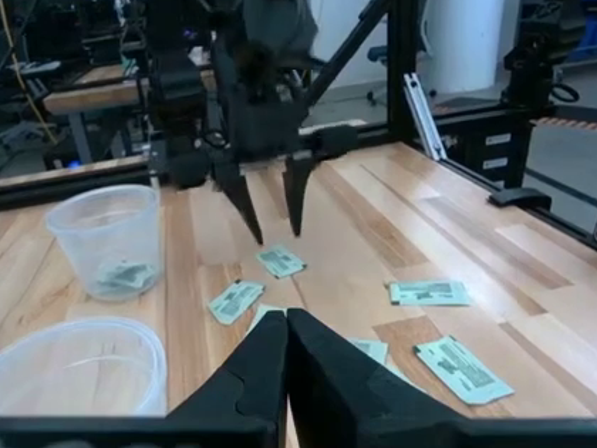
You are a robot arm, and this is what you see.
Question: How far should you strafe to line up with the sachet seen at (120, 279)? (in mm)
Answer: Seen from the wrist camera, the sachet seen at (120, 279) is offset from the fingertips by 133 millimetres left.

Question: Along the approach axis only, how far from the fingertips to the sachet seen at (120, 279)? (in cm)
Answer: Along where the gripper points, the separation between its tips and the sachet seen at (120, 279) is 30.6 centimetres.

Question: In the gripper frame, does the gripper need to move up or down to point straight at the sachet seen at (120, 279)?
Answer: For pointing at the sachet seen at (120, 279), the required vertical shift in the gripper frame is down.

